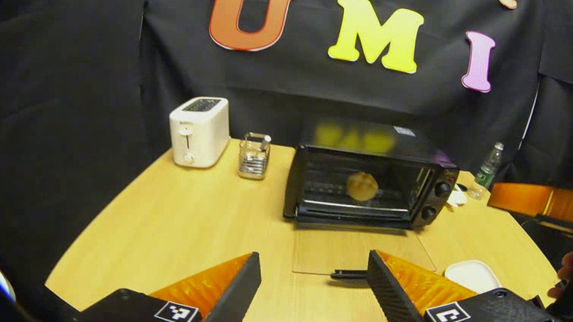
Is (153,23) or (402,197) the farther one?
(153,23)

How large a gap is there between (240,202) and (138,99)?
64.4 centimetres

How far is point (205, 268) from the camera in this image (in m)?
0.34

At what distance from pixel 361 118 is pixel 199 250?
710mm

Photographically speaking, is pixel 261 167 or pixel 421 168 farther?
pixel 261 167

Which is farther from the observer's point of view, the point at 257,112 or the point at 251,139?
the point at 257,112

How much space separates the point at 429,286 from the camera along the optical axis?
87mm

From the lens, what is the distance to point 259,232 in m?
0.44

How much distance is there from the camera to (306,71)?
0.77m

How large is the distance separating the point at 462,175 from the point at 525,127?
1.716ft

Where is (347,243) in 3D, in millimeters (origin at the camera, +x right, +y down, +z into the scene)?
(110, 177, 421)

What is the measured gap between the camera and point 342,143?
1.373 ft

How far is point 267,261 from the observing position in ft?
1.22

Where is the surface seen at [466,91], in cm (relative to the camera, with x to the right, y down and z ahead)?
(69.1, -30.9, 71.7)

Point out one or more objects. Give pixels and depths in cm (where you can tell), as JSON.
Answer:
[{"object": "white toaster", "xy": [199, 131], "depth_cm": 56.4}, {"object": "handle", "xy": [349, 273], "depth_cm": 32.9}, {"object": "small glass holder", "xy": [254, 156]}, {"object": "black electric oven", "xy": [368, 186], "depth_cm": 46.3}]

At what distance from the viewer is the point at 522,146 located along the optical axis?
0.73 m

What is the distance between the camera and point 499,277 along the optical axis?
296 millimetres

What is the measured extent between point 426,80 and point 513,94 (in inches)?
18.52
